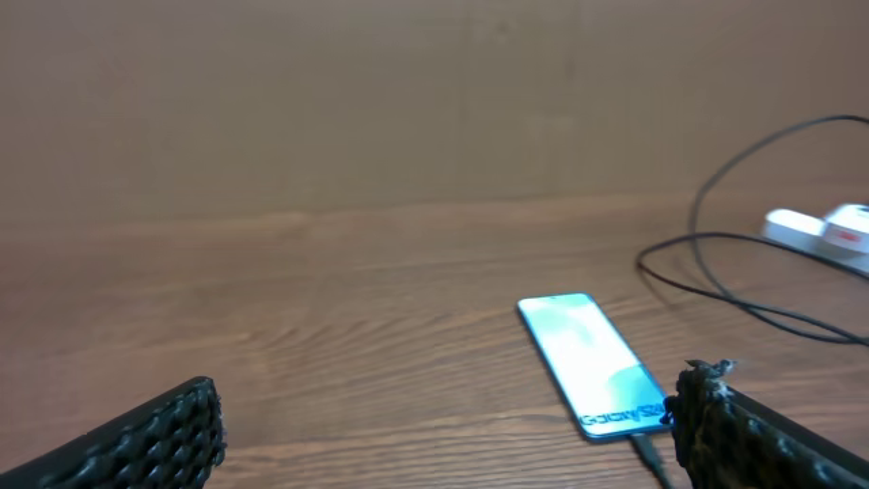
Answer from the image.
[INFO] gripper tip distance to the phone at (611, 389) (mm): 286
